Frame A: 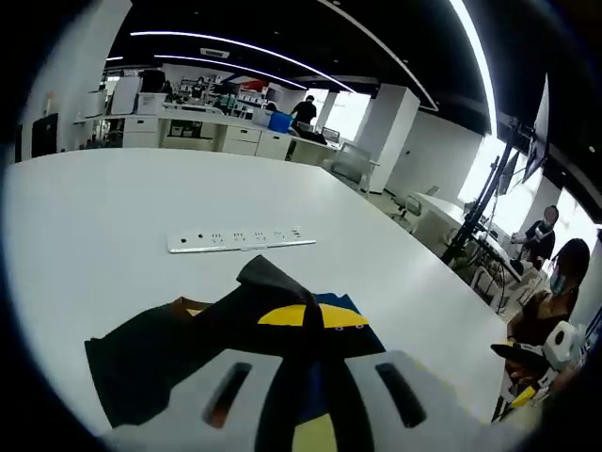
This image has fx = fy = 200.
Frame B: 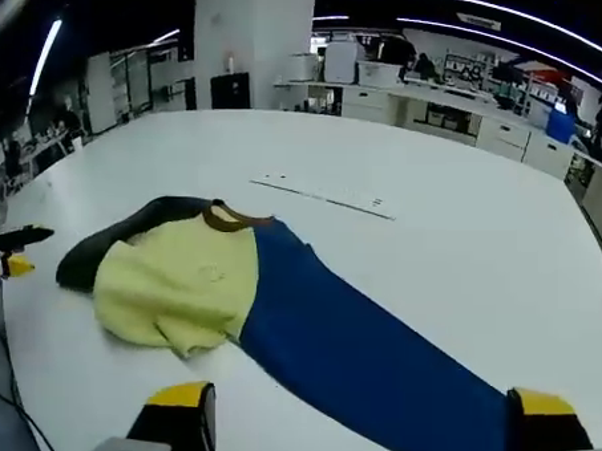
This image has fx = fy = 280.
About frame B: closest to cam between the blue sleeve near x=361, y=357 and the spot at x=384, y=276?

the blue sleeve near x=361, y=357

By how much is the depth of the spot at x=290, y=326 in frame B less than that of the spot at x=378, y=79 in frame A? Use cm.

348.6 cm

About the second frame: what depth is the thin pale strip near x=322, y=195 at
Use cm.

48.8 cm

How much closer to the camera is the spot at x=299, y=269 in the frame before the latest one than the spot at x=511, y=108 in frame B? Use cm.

350.4 cm

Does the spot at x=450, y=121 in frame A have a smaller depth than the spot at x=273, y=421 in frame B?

no

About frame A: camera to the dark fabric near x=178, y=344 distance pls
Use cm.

14.3 cm

